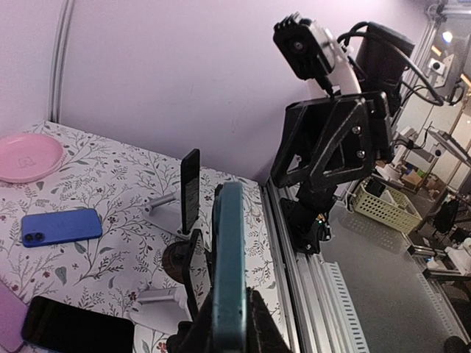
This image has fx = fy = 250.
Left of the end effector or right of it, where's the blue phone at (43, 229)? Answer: To center on the blue phone at (43, 229), the arm must translate left.
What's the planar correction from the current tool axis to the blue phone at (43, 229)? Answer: To center the blue phone at (43, 229) on the tool axis, the gripper moves 31.9 centimetres to the left and 14.0 centimetres down.
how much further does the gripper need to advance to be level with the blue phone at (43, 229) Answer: The blue phone at (43, 229) lies ahead of the gripper tips, along the gripper axis, by 19.3 centimetres.
